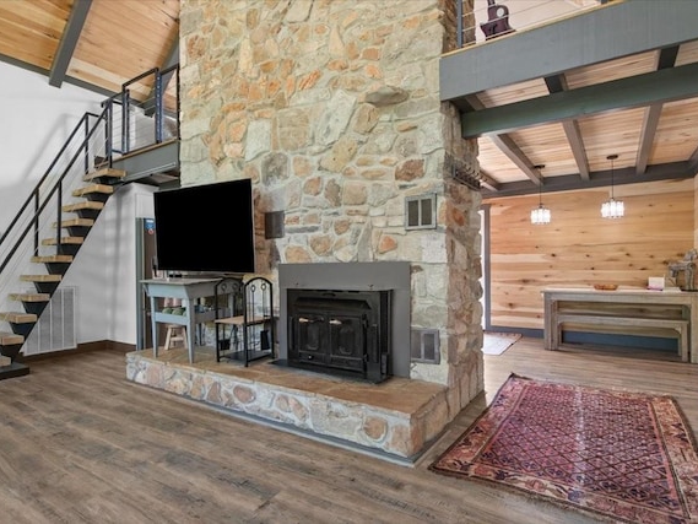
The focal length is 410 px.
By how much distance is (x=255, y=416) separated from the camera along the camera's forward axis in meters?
3.12

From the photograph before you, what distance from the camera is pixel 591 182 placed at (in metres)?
5.65

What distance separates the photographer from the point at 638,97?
2.58 meters

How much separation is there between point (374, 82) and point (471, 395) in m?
2.68

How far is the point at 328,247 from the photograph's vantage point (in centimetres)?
346

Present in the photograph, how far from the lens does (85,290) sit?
5857mm

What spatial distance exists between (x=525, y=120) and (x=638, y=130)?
171 centimetres

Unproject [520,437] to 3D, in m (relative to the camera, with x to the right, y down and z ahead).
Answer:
(1.16, 1.18, 2.73)

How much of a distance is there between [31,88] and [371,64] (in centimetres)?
503

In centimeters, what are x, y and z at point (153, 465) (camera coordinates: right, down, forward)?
(-116, 121, 246)

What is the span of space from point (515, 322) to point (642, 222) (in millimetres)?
2221

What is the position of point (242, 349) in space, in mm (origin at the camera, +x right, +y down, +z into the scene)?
(-1064, 871, 4115)

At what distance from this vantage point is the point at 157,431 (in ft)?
9.71

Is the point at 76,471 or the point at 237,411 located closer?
the point at 76,471

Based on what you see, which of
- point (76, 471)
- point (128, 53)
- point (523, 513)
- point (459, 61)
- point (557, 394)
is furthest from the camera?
point (128, 53)

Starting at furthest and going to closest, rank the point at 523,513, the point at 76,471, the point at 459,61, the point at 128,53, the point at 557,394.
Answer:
the point at 128,53 > the point at 557,394 > the point at 459,61 > the point at 76,471 > the point at 523,513

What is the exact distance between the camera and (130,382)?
163 inches

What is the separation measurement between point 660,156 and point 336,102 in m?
4.08

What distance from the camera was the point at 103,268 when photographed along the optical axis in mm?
6053

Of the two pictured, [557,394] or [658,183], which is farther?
[658,183]

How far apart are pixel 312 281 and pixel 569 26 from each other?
2.53 meters

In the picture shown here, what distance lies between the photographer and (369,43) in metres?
3.23

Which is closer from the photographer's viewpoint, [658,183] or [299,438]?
[299,438]
